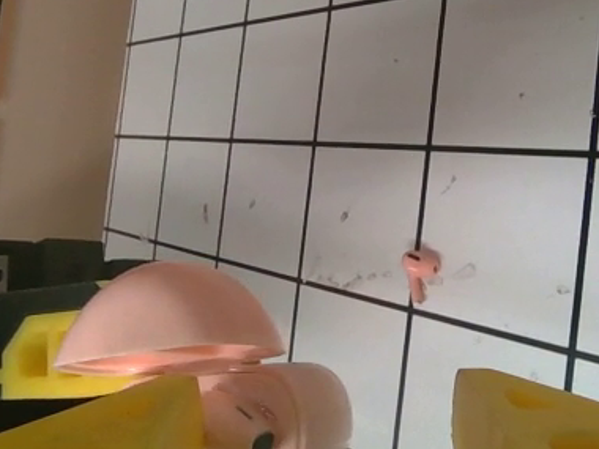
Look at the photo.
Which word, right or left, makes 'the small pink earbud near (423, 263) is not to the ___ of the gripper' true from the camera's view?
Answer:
Left.
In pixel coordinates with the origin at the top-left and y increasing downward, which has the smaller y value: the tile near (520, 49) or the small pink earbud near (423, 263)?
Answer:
The tile.
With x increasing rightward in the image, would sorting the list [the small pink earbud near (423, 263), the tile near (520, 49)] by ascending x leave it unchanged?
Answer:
Yes.
